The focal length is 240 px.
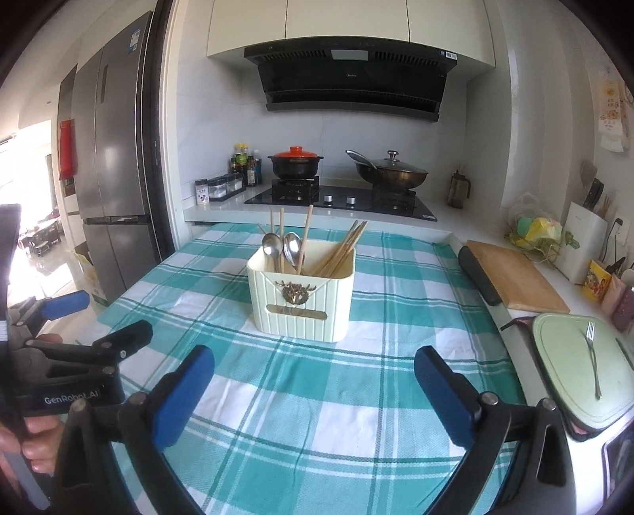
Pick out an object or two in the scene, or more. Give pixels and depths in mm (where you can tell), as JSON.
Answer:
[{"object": "wok", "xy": [390, 172], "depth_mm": 821}, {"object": "fork", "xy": [592, 357]}, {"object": "fridge", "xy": [115, 174], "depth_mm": 793}, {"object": "pale green tray", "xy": [575, 369]}, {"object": "red-lidded pot", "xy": [295, 161], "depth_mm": 928}, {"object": "stove", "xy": [341, 200], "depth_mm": 950}]

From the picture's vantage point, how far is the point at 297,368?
0.342 metres

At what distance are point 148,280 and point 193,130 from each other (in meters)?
0.687

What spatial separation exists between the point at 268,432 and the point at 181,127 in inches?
40.24

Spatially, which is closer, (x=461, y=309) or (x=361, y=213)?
(x=461, y=309)

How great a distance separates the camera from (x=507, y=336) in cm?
33.3

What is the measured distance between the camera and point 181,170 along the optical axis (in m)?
0.811

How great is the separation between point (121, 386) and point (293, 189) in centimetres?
101.5

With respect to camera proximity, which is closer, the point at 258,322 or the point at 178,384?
the point at 178,384

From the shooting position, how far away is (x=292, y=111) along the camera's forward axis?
1.105 m

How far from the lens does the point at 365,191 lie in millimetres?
1136

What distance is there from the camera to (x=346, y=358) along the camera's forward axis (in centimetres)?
35.9

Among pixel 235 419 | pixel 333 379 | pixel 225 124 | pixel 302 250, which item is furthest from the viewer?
pixel 225 124

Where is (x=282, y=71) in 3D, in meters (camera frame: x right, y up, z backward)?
(-0.143, 0.953, -0.841)

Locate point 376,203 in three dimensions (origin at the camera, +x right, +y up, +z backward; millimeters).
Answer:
(252, 282, -926)

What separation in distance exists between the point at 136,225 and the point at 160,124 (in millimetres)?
493

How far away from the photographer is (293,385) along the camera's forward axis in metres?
0.314

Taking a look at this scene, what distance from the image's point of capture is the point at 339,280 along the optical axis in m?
0.326
